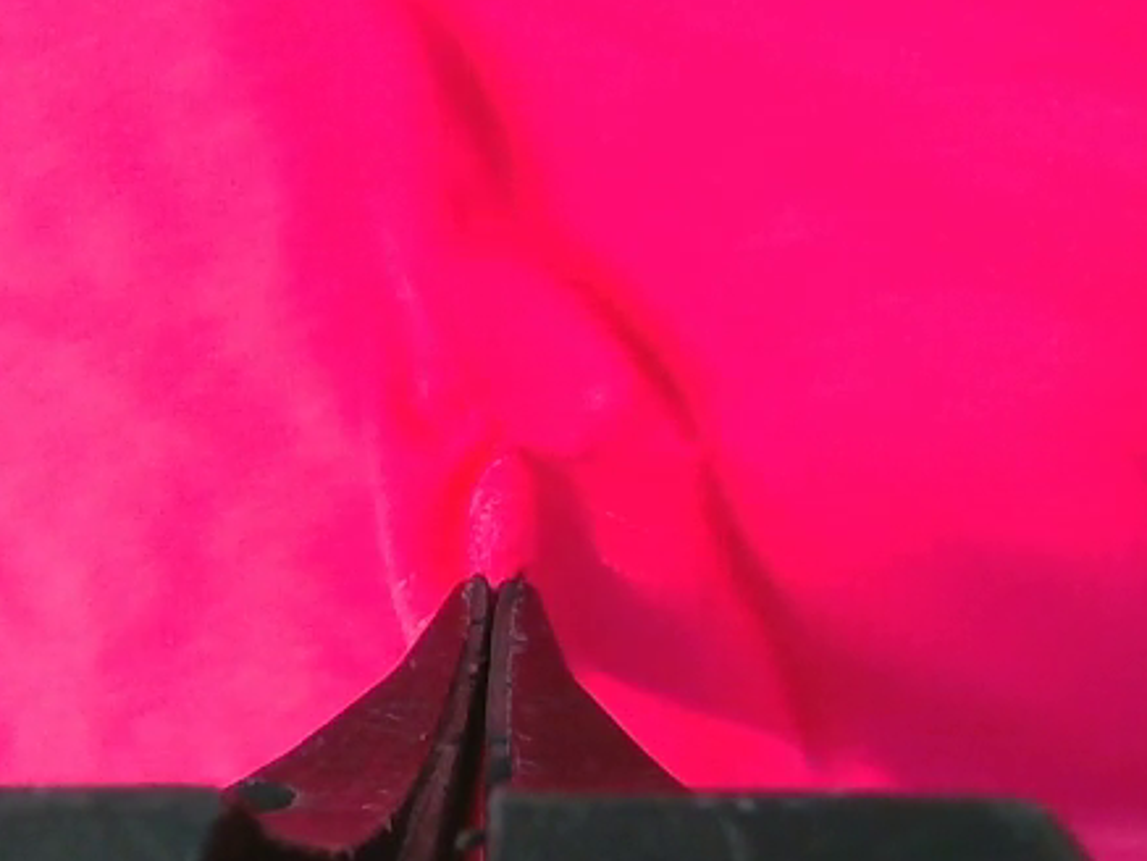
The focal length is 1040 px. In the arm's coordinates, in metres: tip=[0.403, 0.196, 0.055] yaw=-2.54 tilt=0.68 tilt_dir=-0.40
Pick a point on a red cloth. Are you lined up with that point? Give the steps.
Red cloth: pixel (812, 258)
Where the gripper would land if lowered straight down: (584, 525)
Error right in the picture ~ 0.036 m
Error up in the picture ~ 0.047 m
Picture right, in the arm's axes = (cos(yaw), sin(yaw)) = (cos(-2.54), sin(-2.54)) = (-0.824, -0.566)
Picture up, in the arm's axes = (-sin(yaw), cos(yaw)) = (0.566, -0.824)
Move = error right * picture right + error up * picture up = 0.036 * (-0.824, -0.566) + 0.047 * (0.566, -0.824) = (-0.003, -0.059) m
Target = tip + move = (0.403, 0.196) + (-0.003, -0.059) = (0.400, 0.137) m
Length of the move = sqrt((-0.003)**2 + (-0.059)**2) = 0.059 m
Lined up (within 0.02 m)? 0.059 >= 0.02, so no
